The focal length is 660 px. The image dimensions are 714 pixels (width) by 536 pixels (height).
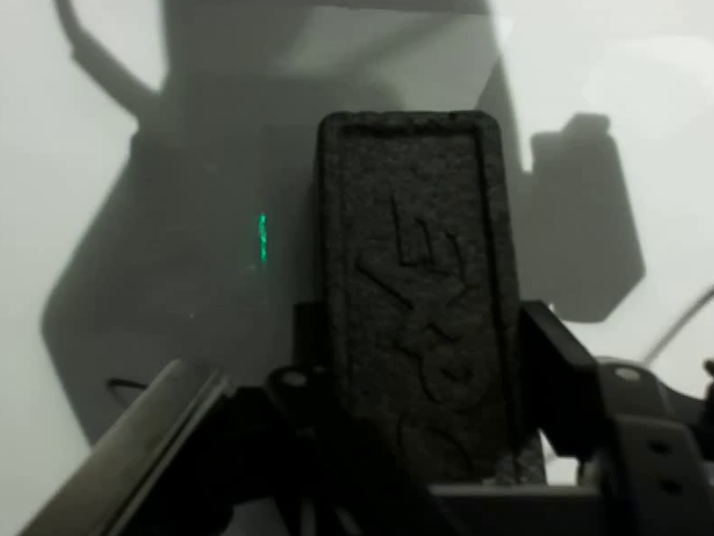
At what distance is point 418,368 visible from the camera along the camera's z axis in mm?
153

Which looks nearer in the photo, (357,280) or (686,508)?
(686,508)

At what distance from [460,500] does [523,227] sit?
121mm

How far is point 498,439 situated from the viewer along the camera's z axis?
0.494ft

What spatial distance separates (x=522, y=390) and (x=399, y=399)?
0.029m

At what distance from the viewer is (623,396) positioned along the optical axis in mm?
122

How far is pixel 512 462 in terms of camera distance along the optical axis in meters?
0.150

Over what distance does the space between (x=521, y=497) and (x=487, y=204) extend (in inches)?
3.41

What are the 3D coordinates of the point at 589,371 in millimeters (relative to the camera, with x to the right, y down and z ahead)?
(46, 21, 134)

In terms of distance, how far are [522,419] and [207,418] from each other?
76 millimetres

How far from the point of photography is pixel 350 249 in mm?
161

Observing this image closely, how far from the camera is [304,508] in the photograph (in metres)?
0.105

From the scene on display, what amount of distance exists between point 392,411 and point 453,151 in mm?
69

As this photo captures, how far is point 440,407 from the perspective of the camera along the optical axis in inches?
5.95

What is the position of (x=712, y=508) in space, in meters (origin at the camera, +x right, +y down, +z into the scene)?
(0.045, 0.031, 0.087)

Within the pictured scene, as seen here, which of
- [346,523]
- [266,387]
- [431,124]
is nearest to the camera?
[346,523]

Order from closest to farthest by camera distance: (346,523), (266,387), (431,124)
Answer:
1. (346,523)
2. (266,387)
3. (431,124)

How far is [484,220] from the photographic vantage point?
0.168m

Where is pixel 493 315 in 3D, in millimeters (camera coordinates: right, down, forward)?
(32, 11, 160)

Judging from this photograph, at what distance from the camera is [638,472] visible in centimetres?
9.4

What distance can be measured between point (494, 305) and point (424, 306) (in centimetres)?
1.7

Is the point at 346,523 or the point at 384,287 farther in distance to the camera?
the point at 384,287
